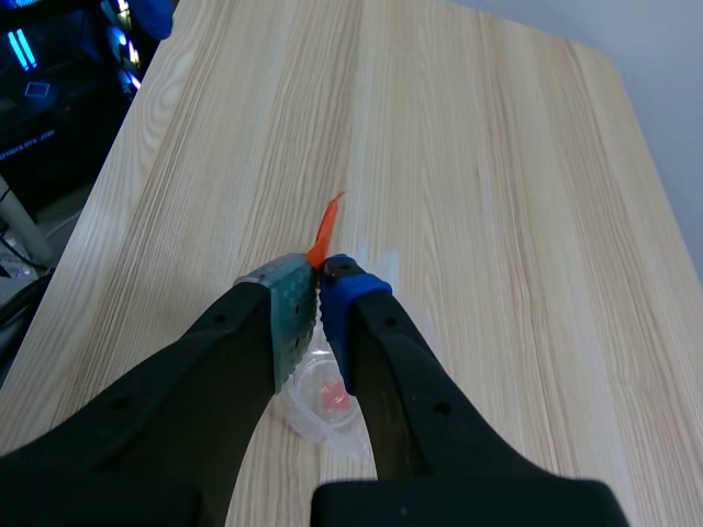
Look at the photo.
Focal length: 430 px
Depth-wise, which is further back, the wooden table located at [494, 165] or the spot at pixel [640, 391]?
(a) the spot at pixel [640, 391]
(b) the wooden table located at [494, 165]
b
Depth-wise, which is further back, the spot at pixel [488, 389] or the spot at pixel [221, 54]?
(a) the spot at pixel [488, 389]
(b) the spot at pixel [221, 54]
b
Depth-wise, which is further back, the spot at pixel [421, 291] or the spot at pixel [610, 266]?
(a) the spot at pixel [610, 266]
(b) the spot at pixel [421, 291]
a
Tell me the distance between the wooden table located at [494, 165] and the spot at pixel [640, 391].
(a) 25.7 centimetres
(b) 12.3 centimetres
(c) 5.9 centimetres
(d) 2.8 centimetres
a
How far away does the spot at pixel [444, 309] sit from the point where this was shot?
(a) 24.7 centimetres
(b) 36.4 centimetres
b
